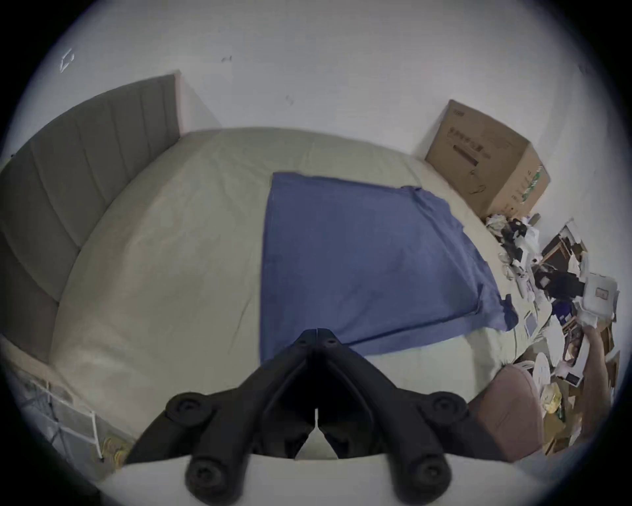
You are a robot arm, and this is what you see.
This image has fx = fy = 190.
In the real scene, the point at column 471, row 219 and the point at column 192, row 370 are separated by 99.4 centimetres, point to point.
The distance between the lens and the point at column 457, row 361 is 24.4 centimetres.
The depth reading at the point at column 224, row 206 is 38.0 centimetres.
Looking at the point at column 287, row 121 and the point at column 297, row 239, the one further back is the point at column 287, row 121.
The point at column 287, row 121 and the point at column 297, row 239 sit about 80.9 centimetres from each other.
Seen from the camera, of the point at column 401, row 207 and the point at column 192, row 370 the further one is the point at column 401, row 207.
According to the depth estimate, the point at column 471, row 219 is 62.3 centimetres from the camera.
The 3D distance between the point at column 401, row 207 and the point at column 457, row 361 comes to 43.1 centimetres.
